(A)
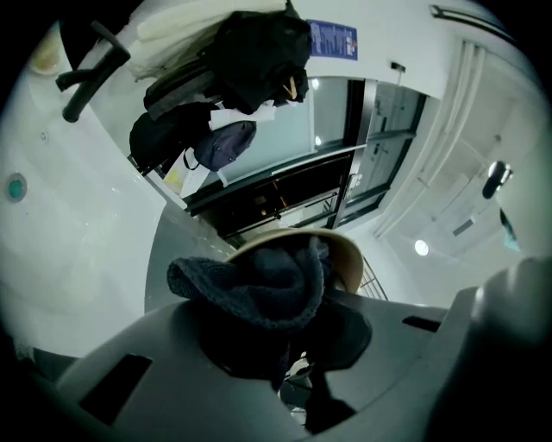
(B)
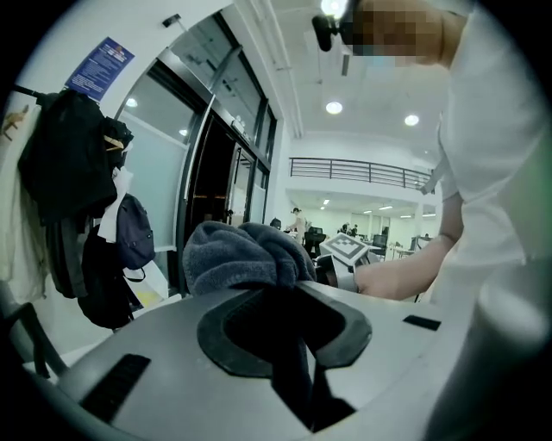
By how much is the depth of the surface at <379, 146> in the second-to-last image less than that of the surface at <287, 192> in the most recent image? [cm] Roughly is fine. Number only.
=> 296
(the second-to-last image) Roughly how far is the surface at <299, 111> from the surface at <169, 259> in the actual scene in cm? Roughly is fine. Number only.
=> 199
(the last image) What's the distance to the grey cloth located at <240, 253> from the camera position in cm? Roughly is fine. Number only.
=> 9
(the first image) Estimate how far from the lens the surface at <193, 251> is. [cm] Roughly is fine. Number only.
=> 143
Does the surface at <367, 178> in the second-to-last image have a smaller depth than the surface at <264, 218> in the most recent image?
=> yes
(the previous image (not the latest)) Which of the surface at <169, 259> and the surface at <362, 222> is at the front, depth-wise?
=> surface at <169, 259>
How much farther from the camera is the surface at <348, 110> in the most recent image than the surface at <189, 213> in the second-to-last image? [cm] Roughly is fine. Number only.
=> 165
